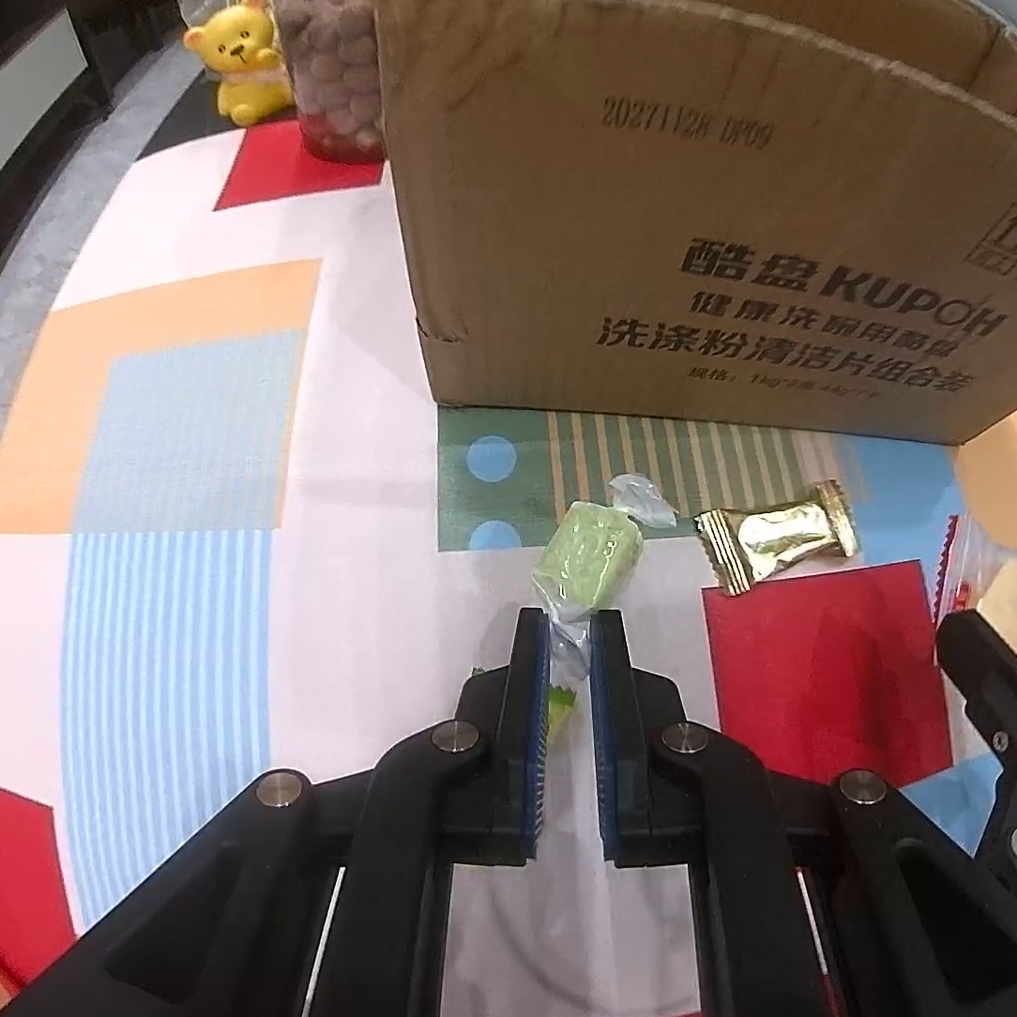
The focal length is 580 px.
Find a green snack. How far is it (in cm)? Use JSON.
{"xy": [587, 560], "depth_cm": 12.3}
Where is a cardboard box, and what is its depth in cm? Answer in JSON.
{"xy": [707, 161], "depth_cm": 9.9}
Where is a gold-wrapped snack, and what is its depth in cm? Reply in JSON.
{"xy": [750, 547], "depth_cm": 18.6}
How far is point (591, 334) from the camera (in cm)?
15.9
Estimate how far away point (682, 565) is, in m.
0.190
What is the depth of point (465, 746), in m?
0.076
